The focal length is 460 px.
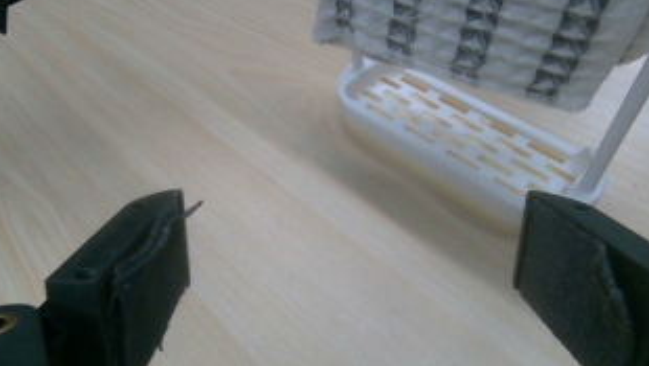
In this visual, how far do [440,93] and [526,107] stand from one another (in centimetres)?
5.7

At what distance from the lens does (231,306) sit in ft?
0.754

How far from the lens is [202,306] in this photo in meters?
0.231

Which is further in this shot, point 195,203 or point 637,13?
point 195,203

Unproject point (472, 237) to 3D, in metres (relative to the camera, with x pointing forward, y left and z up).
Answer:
(0.244, -0.078, -0.029)

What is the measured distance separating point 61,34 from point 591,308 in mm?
467

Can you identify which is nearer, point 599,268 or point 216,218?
point 599,268

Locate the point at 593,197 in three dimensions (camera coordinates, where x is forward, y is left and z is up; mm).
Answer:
(224, -130, -7)

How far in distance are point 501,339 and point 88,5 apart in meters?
0.460

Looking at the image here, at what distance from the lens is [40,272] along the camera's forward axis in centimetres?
25.2

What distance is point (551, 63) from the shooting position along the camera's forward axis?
0.190 m

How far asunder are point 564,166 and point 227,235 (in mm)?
191

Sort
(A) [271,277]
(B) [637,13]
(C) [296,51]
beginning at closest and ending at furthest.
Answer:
1. (B) [637,13]
2. (A) [271,277]
3. (C) [296,51]

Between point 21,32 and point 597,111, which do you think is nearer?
point 597,111

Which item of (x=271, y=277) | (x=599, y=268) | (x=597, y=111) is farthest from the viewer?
(x=597, y=111)

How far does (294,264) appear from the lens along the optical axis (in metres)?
0.242

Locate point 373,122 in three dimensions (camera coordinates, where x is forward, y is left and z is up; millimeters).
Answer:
(270, -29, 36)

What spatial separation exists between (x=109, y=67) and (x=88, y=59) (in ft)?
0.088

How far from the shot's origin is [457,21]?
194 mm

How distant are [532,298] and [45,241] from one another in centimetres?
27.2

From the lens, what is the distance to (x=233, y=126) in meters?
0.314

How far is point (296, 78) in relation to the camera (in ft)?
1.121

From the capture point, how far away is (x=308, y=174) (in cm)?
28.1
